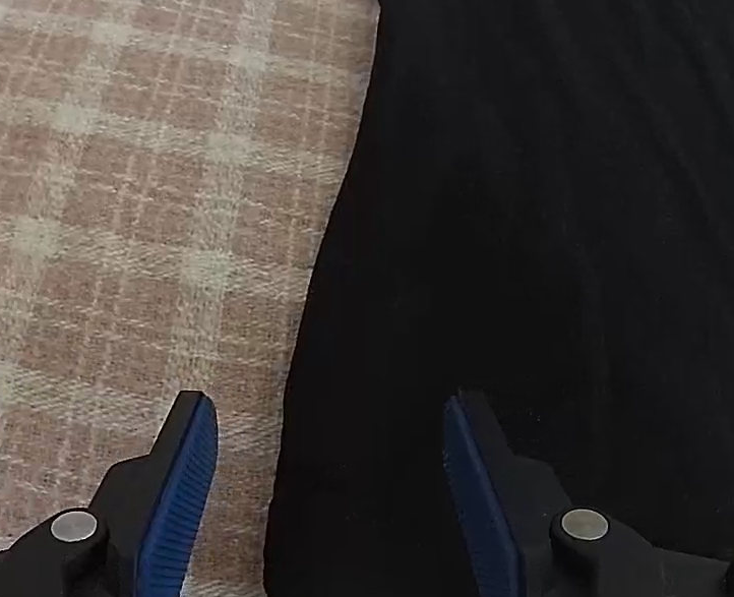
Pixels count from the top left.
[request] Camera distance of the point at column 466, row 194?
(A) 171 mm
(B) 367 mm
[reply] A
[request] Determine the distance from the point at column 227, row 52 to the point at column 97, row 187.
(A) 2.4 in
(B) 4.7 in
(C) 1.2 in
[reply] A
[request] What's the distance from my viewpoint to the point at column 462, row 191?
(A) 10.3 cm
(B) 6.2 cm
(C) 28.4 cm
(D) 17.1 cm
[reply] D
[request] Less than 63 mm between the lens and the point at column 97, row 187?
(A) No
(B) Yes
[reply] A
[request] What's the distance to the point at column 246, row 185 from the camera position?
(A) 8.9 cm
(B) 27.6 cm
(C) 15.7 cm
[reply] C
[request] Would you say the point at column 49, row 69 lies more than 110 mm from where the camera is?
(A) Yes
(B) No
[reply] A
